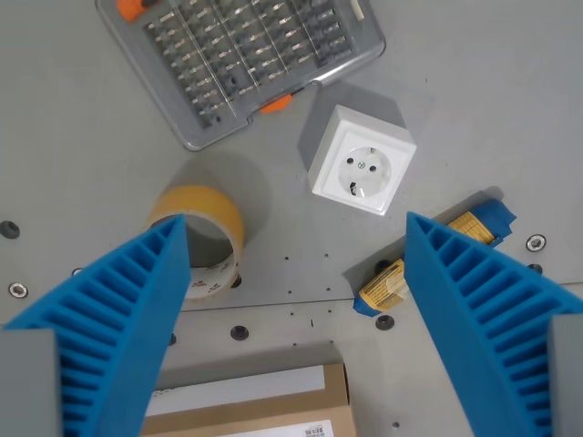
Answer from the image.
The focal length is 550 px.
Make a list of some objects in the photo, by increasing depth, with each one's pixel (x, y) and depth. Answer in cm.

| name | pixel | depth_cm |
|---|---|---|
| screwdriver bit set case | [209, 66] | 40.8 |
| white power socket | [360, 160] | 42.4 |
| yellow tape roll | [202, 202] | 43.8 |
| brown cardboard box | [331, 403] | 49.9 |

